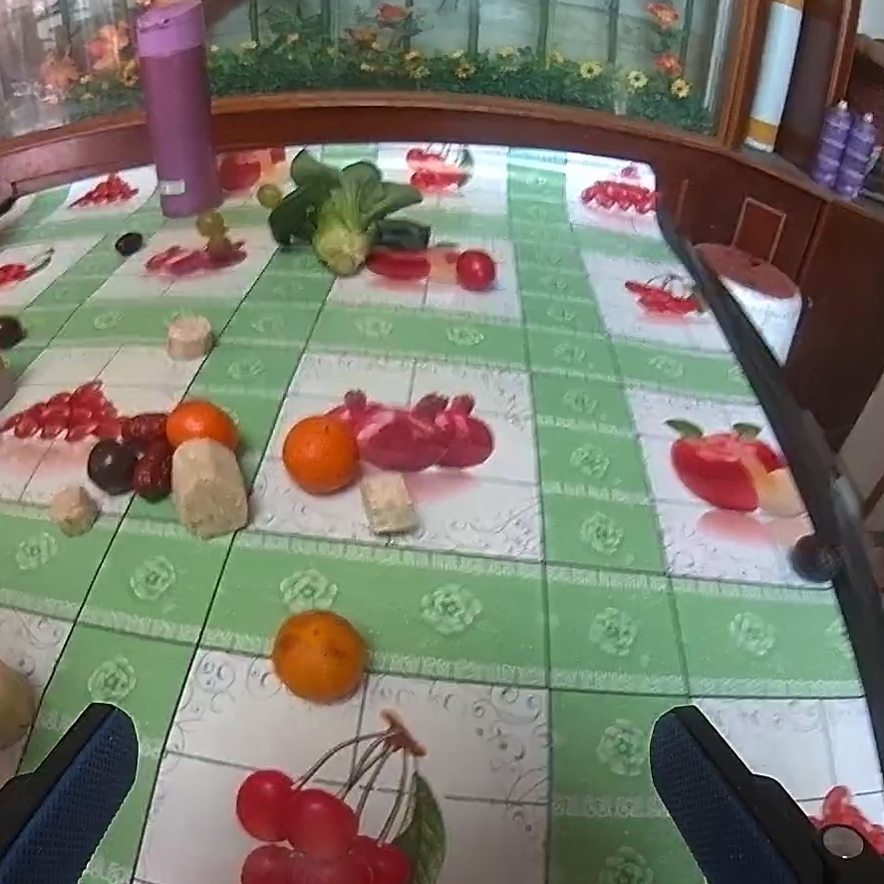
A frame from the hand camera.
Prompt: I'd like to know the width of the orange at pixel (320, 655). Report lengths in cm.
Response: About 3.2 centimeters

Prompt: how far between the orange at pixel (320, 655) and the purple flask at pixel (170, 34)
Report lengths in cm.
Response: About 53.7 centimeters

Prompt: Order the purple flask at pixel (170, 34) and the orange at pixel (320, 655) by distance to the camera: which is closest?
Response: The orange

